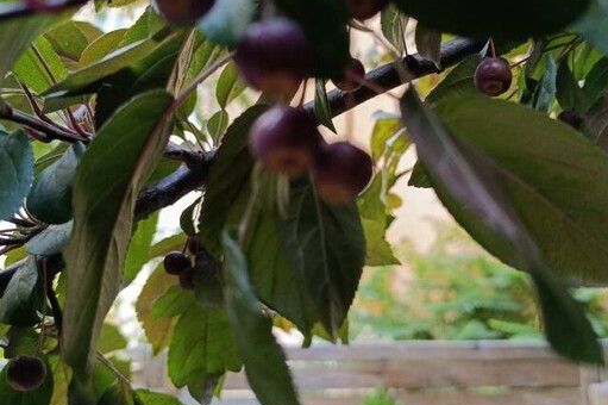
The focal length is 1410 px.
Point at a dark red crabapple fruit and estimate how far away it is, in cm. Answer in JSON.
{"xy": [274, 57], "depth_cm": 31.2}
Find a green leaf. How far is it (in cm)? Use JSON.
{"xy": [107, 217], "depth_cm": 40.6}
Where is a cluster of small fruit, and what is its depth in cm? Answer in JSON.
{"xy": [282, 70], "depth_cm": 31.2}
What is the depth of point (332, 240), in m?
0.415
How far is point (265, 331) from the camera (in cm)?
34.8
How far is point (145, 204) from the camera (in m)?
0.524
